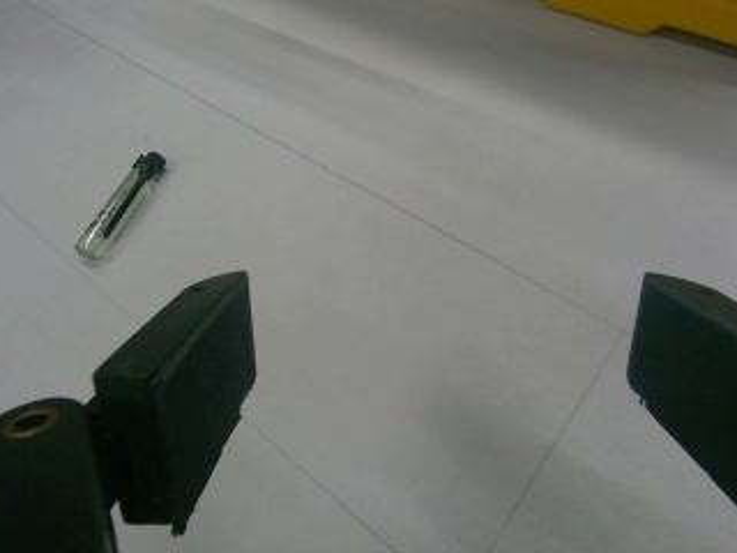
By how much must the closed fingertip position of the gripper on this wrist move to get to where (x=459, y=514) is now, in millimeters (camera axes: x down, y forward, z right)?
(59, 23, 10)

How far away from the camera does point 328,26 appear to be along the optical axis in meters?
0.266

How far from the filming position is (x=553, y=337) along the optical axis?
15.8cm

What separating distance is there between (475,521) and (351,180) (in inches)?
5.21

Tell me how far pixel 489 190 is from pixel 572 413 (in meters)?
0.090

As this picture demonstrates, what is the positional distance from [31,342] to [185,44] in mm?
174

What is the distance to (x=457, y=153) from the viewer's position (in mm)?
206

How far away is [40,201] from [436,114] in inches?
6.86

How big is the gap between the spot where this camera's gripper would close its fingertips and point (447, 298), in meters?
0.060

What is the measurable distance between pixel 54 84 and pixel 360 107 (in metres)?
0.164

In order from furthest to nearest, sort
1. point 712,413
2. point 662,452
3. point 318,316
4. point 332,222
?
1. point 332,222
2. point 318,316
3. point 662,452
4. point 712,413

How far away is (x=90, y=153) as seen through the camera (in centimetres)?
23.3

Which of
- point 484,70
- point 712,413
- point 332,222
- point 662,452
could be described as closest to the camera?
point 712,413

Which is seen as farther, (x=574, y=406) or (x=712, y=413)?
(x=574, y=406)

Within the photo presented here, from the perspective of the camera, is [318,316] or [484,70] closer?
[318,316]

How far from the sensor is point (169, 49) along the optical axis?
0.271 meters

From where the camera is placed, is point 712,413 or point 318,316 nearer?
point 712,413

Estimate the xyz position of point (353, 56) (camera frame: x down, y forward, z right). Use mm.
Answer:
(-110, 249, -7)

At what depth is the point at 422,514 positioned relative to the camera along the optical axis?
13.6cm

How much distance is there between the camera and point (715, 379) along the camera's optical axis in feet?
0.244

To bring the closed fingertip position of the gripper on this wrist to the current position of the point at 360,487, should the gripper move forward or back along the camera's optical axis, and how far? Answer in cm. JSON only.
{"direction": "forward", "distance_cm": 3.1}

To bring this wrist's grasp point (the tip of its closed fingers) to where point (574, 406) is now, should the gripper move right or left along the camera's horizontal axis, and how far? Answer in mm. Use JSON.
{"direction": "right", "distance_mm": 47}

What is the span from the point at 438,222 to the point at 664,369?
112mm

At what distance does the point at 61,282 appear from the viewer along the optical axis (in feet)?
0.640

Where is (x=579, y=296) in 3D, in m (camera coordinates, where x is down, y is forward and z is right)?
(0.007, 0.165, 0.071)

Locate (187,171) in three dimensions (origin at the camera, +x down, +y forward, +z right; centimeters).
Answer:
(-4.5, 22.0, -7.7)

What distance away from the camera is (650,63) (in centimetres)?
22.1
